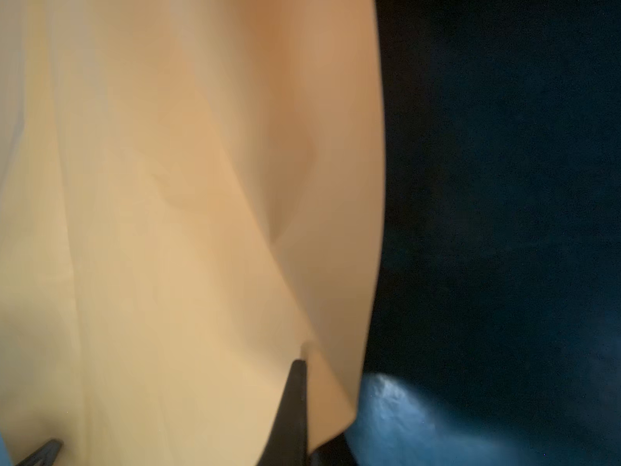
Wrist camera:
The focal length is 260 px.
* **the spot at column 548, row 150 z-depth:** 66 mm
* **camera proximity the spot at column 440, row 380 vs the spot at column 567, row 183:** the spot at column 567, row 183
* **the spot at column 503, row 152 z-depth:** 70 mm
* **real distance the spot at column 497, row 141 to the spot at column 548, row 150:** 11 mm
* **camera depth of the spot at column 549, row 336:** 72 mm
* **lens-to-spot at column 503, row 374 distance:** 79 mm
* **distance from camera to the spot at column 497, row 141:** 70 mm
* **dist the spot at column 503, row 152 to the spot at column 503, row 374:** 59 mm
